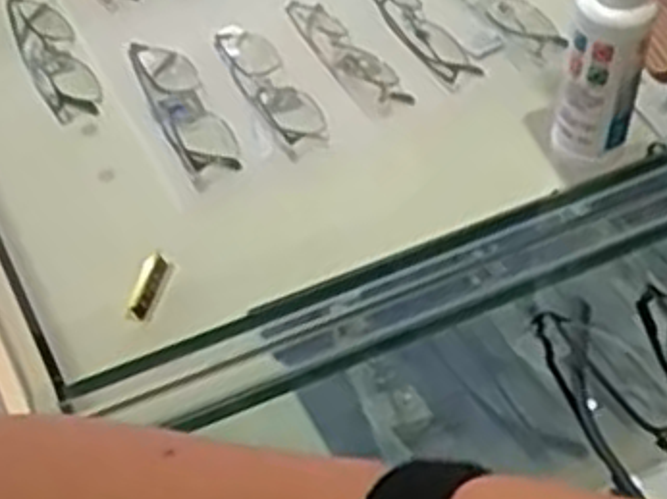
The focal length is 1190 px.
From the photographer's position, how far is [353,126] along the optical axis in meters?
0.834

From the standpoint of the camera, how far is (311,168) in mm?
812

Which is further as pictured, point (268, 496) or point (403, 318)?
point (403, 318)

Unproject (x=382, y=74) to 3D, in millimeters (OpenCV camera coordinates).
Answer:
(35, -124, 856)

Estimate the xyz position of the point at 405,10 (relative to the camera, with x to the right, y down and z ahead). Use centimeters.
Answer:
(5.4, -17.8, 90.3)

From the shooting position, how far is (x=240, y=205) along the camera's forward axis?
787 mm

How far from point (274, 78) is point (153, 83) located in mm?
87

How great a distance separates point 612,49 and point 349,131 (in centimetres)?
38.5

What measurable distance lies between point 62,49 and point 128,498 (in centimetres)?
63.0

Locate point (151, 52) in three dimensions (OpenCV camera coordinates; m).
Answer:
(-0.132, -0.142, 0.868)

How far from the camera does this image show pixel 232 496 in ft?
0.968

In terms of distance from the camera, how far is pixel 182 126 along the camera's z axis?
827 millimetres

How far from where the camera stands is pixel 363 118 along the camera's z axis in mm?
842

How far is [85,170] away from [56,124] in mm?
55

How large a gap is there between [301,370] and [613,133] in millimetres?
163

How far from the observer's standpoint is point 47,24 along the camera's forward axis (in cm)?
88.7

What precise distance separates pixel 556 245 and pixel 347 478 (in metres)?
0.214

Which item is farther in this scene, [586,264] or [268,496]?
[586,264]

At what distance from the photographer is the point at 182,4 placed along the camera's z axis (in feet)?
3.096

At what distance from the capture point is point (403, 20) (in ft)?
2.943
